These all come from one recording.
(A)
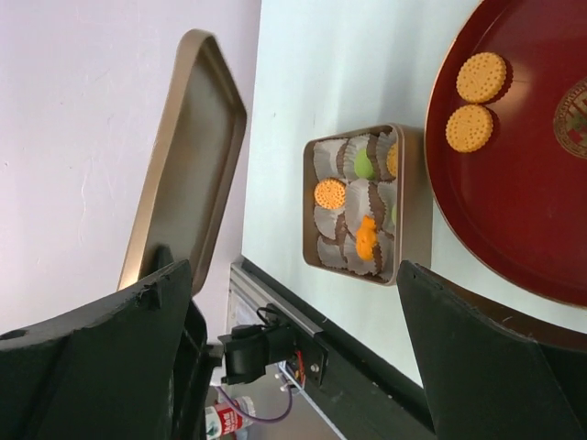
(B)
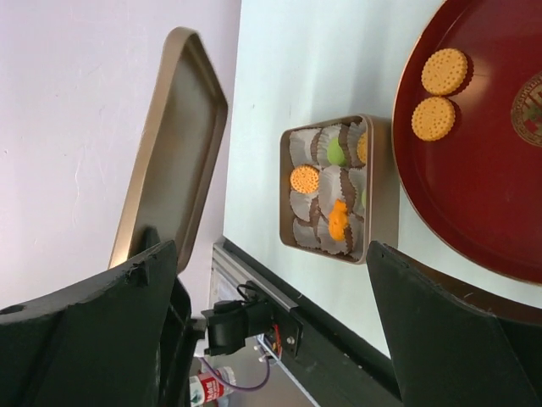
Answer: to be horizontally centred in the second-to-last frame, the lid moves right.
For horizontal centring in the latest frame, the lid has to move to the right.
